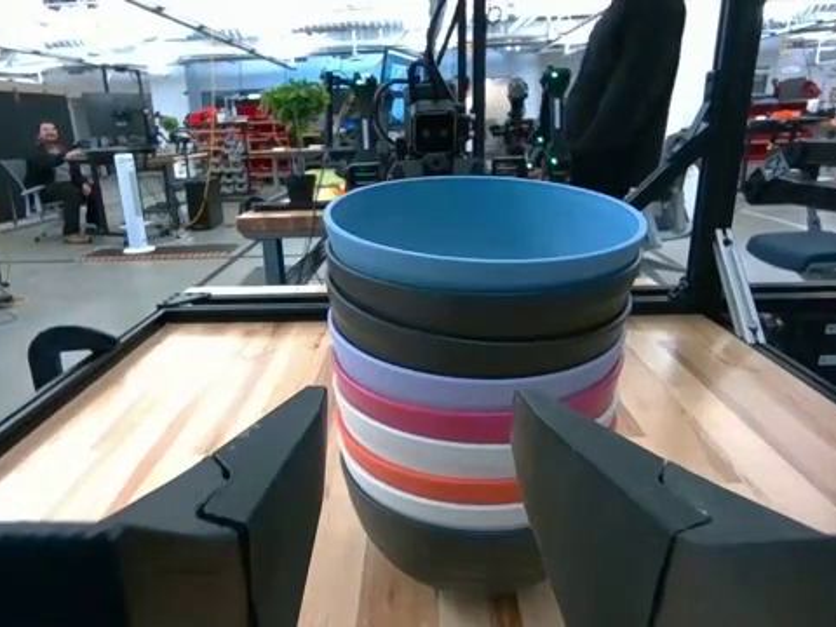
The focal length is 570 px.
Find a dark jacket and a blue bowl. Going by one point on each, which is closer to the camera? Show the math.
Dark jacket: at (44, 162), depth: about 490.3 cm
Blue bowl: at (488, 234), depth: about 33.6 cm
Comparison: 33.6 < 490.3
Closer: blue bowl
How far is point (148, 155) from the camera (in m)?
5.072
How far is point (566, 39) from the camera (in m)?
4.818
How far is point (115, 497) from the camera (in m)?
0.418
